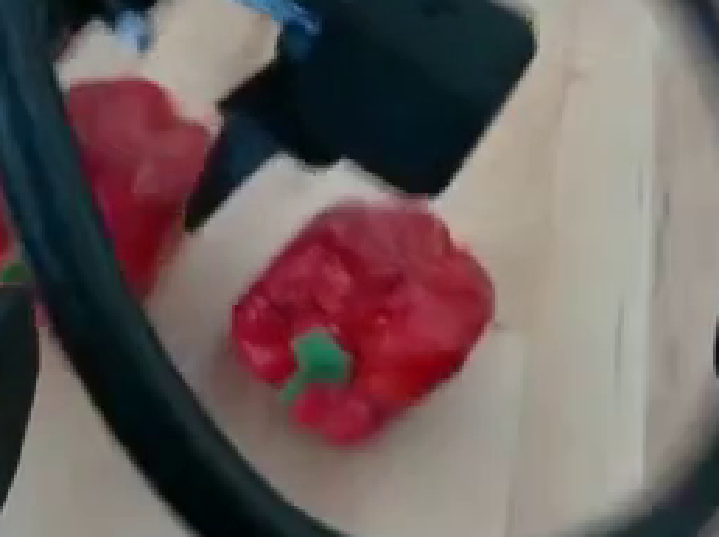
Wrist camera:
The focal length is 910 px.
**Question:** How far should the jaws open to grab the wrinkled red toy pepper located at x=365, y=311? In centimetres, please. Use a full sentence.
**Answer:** The width across the wrinkled red toy pepper located at x=365, y=311 works out to 7.0 cm.

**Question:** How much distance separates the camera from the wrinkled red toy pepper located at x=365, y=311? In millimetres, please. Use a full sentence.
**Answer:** From the lens, the wrinkled red toy pepper located at x=365, y=311 is about 256 mm away.

